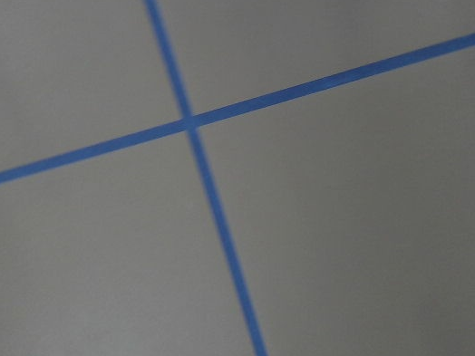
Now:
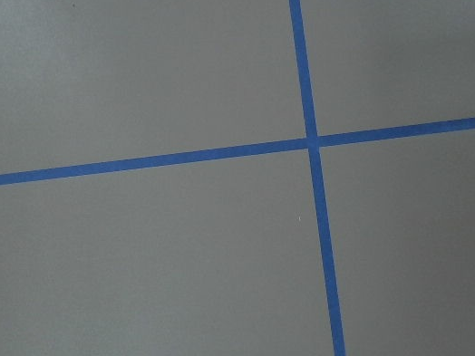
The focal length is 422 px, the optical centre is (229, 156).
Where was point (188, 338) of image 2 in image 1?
[137, 312]
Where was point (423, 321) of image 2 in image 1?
[373, 277]
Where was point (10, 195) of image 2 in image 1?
out of view
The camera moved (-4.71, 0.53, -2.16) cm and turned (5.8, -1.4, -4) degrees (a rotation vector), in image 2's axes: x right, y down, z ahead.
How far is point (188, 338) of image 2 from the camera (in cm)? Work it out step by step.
Same point in image 1: (137, 312)
Lens distortion: small
Corrected for the turn = (137, 312) rotated by (-5.8, 1.4, 4) degrees = (131, 355)
Shift in x = 131 − 188 = -57 px
Pixels from centre = 131 − 229 = -98 px
Depth = (focal length × move right − pixels from centre × move ahead) / shift = (422 × (-4.71) − (-98) × (-2.16)) / (-57) = (-1987.62 − 211.68) / (-57) = -2199.3 / (-57) = 38.6 cm
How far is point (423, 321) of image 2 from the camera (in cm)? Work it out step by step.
Same point in image 1: (373, 277)
Lens distortion: small
Corrected for the turn = (373, 277) rotated by (-5.8, 1.4, 4) degrees = (379, 337)
Shift in x = 379 − 423 = -44 px
Pixels from centre = 379 − 229 = 150 px
Depth = (focal length × move right − pixels from centre × move ahead) / shift = (422 × (-4.71) − 150 × (-2.16)) / (-44) = (-1987.62 − (-324)) / (-44) = -1663.62 / (-44) = 37.8 cm
